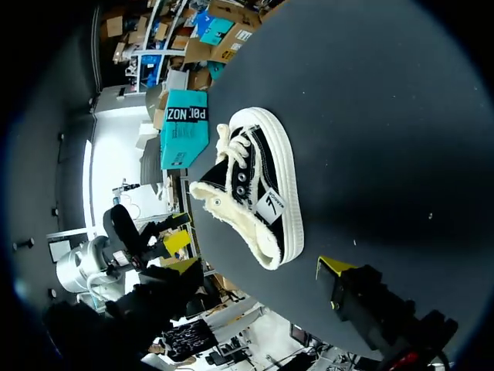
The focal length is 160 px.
**need width of the small white tag
[1] 80 millimeters
[2] 17 millimeters
[3] 37 millimeters**
3

**From the camera, how far is the small white tag?
[1] 209 millimeters
[2] 331 millimeters
[3] 131 millimeters**
1

